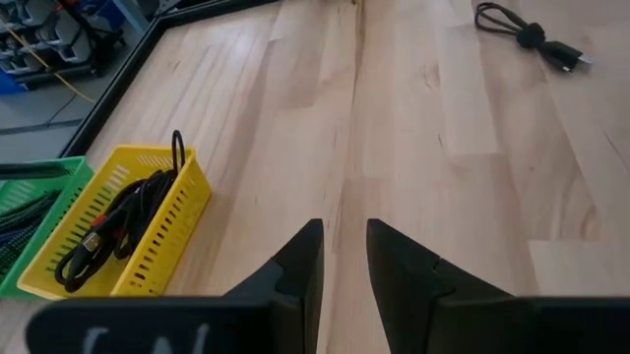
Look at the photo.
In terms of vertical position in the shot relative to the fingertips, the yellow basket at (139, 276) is further down.
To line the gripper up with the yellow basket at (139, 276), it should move 15.5 centimeters left and 10.5 centimeters down.
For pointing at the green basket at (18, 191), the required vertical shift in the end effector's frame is down.
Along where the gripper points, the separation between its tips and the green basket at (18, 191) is 24.4 centimeters.
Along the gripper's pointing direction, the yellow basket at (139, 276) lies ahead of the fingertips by 11.7 centimeters.
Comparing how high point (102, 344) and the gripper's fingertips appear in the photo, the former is lower.
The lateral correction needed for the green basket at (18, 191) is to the left.
